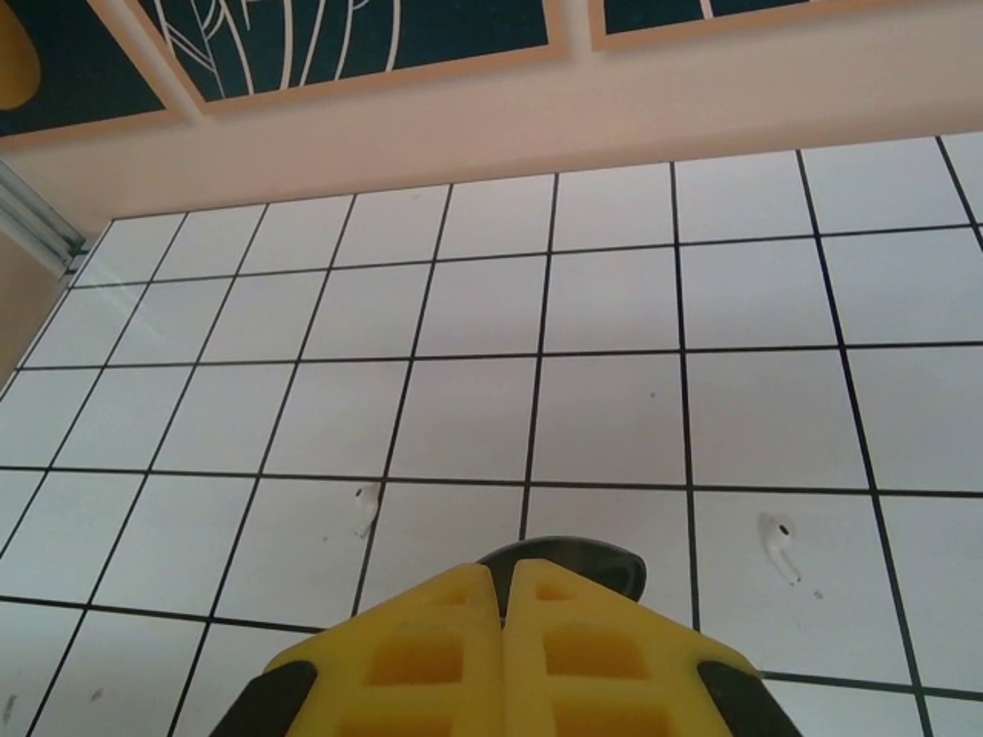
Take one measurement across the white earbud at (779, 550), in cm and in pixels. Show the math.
Physical span ≈ 3.5 cm
Endpoints: (774, 516), (785, 580)
Apparent span = sqrt((785 - 774)^2 + (580 - 516)^2) = 65 px
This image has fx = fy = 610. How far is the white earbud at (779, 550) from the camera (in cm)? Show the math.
Distance = focal length * physical span / apparent span = 610 * 3.5 / 65 = 32.8 cm
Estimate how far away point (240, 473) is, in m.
0.446
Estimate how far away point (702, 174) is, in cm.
50.4
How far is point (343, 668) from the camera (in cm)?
6.3
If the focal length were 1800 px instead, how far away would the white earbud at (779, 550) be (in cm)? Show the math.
Distance = focal length * physical span / apparent span = 1800 * 3.5 / 65 = 96.9 cm
